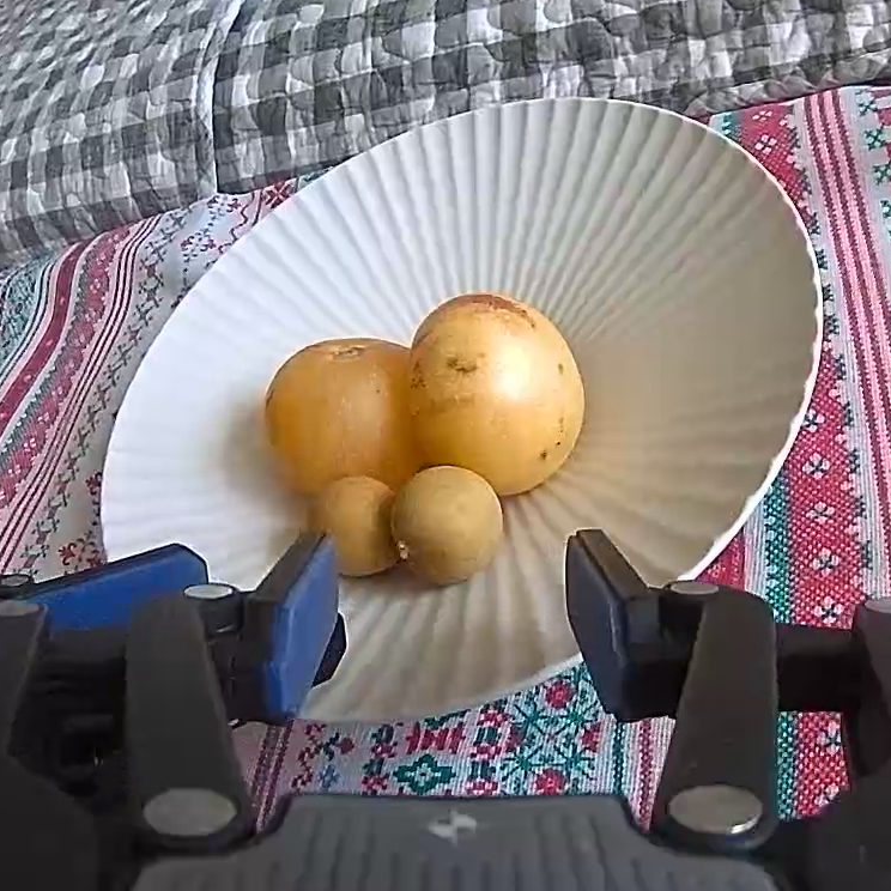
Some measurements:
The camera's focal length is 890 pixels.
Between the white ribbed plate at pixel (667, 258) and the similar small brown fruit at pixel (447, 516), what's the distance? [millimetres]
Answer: Straight-line distance, the white ribbed plate at pixel (667, 258) to the similar small brown fruit at pixel (447, 516): 100 millimetres.
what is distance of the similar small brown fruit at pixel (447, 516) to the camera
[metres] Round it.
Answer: Seen from the camera, the similar small brown fruit at pixel (447, 516) lies at a depth of 0.20 metres.
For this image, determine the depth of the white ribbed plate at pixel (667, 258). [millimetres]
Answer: From where the picture was taken, the white ribbed plate at pixel (667, 258) is about 246 millimetres away.
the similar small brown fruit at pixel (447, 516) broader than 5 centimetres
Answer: no
